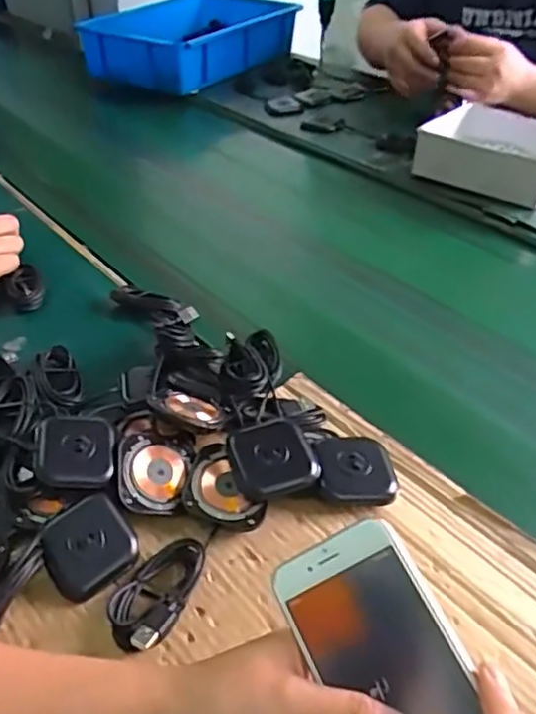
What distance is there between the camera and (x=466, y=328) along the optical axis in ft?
2.289

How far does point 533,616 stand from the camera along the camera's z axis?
41.8 cm

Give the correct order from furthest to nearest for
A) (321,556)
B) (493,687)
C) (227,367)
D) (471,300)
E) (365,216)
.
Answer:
1. (365,216)
2. (471,300)
3. (227,367)
4. (321,556)
5. (493,687)

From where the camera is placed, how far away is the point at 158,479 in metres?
0.453

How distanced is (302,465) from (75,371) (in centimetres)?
22.7

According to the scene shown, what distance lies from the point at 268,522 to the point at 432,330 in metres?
0.339

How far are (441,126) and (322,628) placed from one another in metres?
0.742

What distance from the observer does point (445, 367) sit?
26.39 inches

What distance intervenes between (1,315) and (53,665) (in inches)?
16.39

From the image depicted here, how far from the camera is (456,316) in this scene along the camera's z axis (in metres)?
0.710

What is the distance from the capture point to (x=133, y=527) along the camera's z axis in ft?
1.423

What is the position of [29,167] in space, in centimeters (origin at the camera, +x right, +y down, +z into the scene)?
(-41.8, -33.1, 106.3)

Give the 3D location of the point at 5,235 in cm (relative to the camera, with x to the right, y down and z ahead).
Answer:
(-29.3, -13.6, 67.5)

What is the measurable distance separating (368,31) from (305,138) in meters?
0.342

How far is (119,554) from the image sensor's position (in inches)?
16.58

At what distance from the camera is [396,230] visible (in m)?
0.818

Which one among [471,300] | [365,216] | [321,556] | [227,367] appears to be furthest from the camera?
[365,216]

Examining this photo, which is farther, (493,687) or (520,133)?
(520,133)

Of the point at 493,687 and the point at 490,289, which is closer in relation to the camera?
the point at 493,687

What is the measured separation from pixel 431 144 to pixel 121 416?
0.574 m

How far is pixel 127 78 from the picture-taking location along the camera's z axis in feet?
3.822

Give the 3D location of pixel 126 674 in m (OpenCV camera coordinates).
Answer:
(-0.072, 0.157, 0.315)
